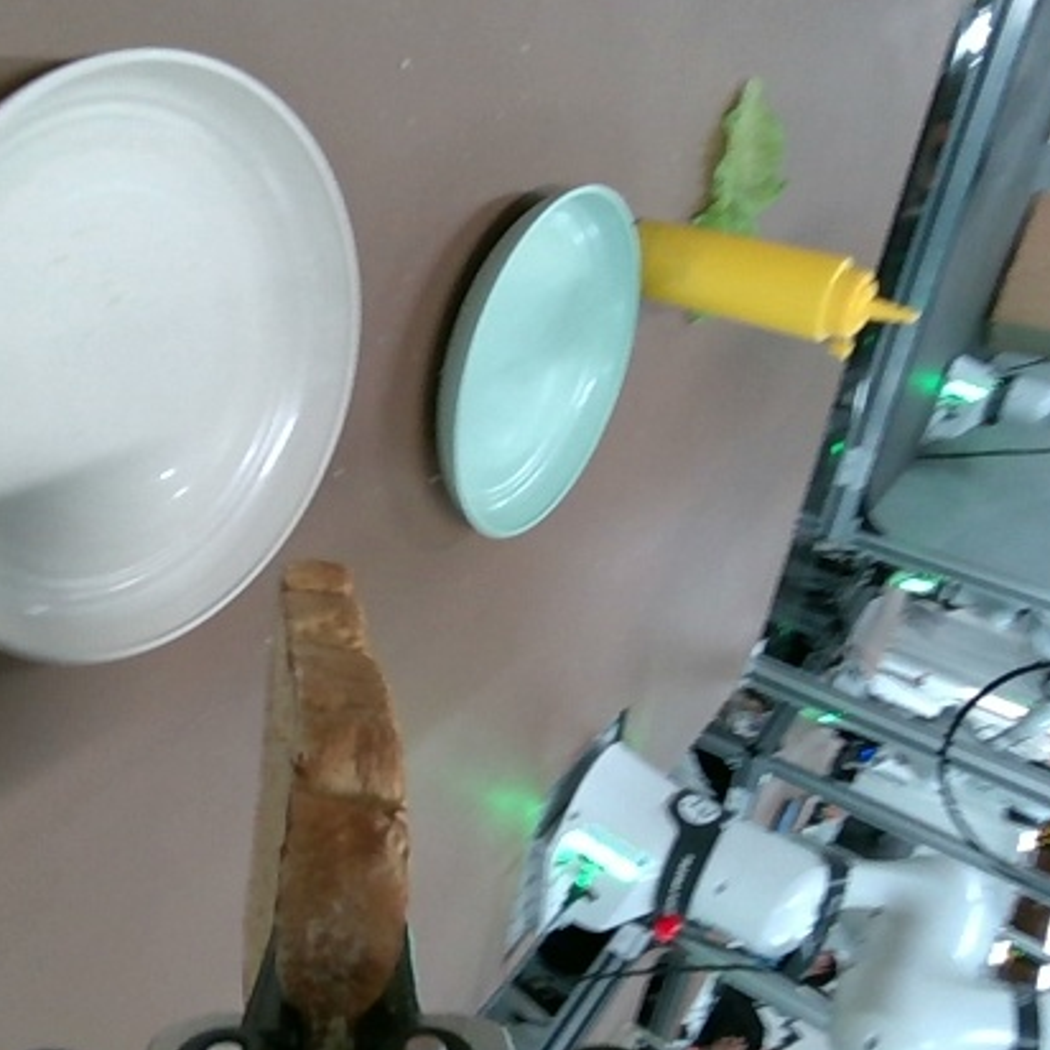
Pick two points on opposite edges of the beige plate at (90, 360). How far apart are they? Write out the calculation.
Real span ~ 19.2 cm
Opposite edges: (11, 653), (209, 58)
Apparent span = sqrt((209 - 11)**2 + (653 - 58)**2) = 627 px
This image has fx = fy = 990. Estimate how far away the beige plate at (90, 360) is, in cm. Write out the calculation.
Distance = focal length * real span / apparent span = 990 * 19.2 / 627 = 30.3 cm
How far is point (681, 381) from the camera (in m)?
0.816
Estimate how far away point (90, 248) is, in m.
0.302
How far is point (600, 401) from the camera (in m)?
0.634
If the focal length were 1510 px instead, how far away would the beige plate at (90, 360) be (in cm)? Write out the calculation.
Distance = focal length * real span / apparent span = 1510 * 19.2 / 627 = 46.2 cm
